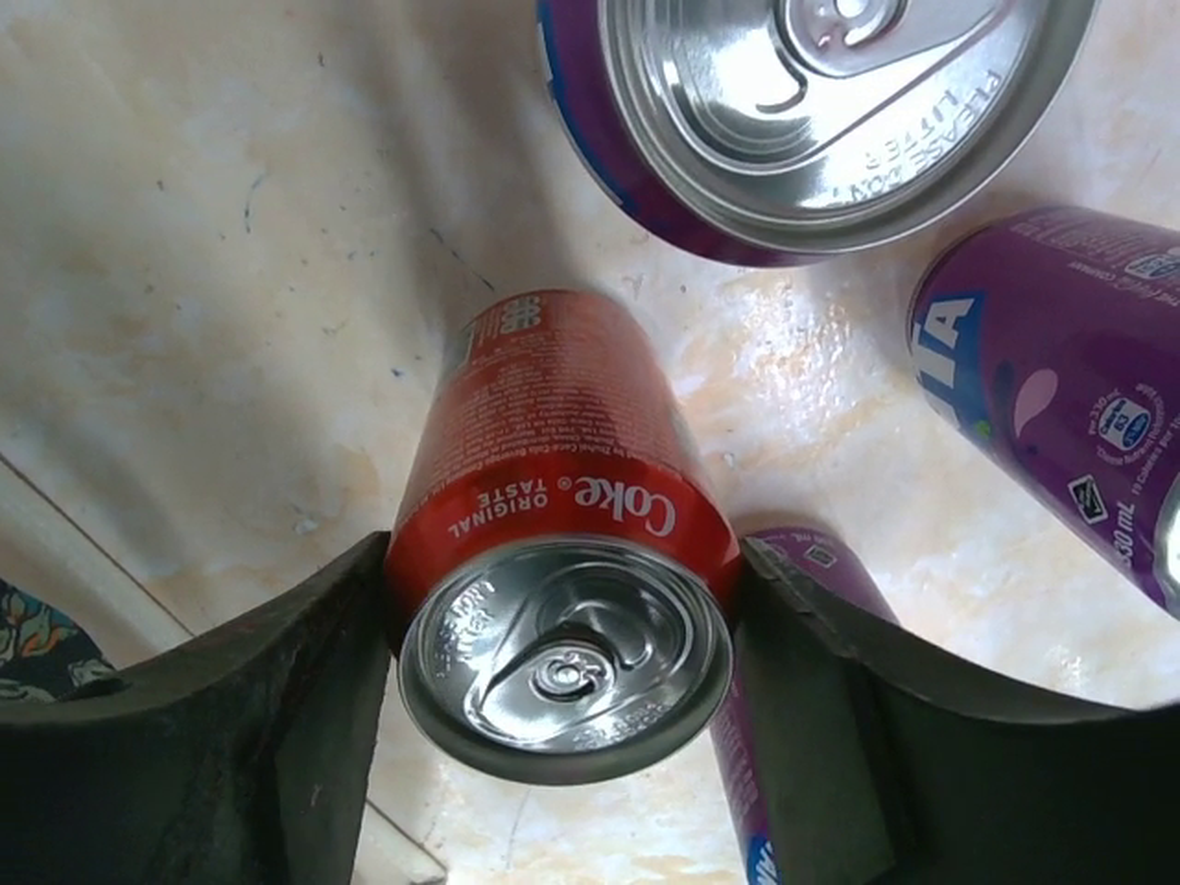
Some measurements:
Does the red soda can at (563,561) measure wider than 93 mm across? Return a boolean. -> false
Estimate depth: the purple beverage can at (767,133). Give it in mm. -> 81 mm
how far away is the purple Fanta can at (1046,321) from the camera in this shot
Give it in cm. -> 15.4 cm
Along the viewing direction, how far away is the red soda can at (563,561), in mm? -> 107 mm
